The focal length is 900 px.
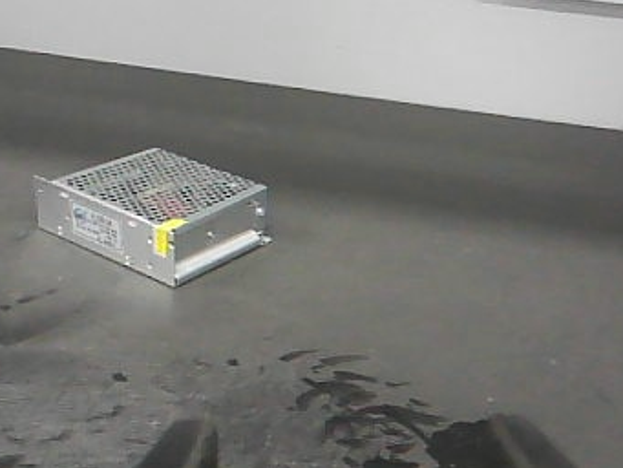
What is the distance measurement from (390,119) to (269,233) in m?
0.31

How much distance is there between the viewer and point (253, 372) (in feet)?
1.61

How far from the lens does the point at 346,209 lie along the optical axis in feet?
2.31

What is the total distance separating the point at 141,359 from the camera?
1.633 feet

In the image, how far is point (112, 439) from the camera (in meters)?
0.43

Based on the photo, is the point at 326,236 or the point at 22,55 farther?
the point at 22,55

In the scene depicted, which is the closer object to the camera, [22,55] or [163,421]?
[163,421]

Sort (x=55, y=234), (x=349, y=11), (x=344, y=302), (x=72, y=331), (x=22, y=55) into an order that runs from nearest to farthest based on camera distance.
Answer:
(x=72, y=331) < (x=344, y=302) < (x=55, y=234) < (x=349, y=11) < (x=22, y=55)

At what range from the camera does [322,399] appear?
1.547 feet

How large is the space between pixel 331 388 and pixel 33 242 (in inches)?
9.91

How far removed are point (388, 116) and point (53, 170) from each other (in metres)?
0.35

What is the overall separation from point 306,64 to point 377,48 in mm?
81

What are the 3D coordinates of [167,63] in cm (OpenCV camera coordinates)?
(-16.1, -19.2, 103.0)

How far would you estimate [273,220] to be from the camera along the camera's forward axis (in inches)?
26.65

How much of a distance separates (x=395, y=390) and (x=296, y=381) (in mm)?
53

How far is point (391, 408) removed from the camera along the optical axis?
46.8 cm

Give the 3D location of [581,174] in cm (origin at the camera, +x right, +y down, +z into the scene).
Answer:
(24.4, -5.4, 81.2)

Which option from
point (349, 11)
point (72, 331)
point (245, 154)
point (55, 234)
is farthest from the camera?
point (349, 11)

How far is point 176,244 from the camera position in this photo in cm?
56.4

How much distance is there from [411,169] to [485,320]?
0.26 meters

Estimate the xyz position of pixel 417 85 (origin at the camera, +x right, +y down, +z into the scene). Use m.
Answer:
(0.114, -0.160, 0.974)

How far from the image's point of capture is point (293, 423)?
17.81 inches

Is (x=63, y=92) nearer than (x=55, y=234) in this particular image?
No
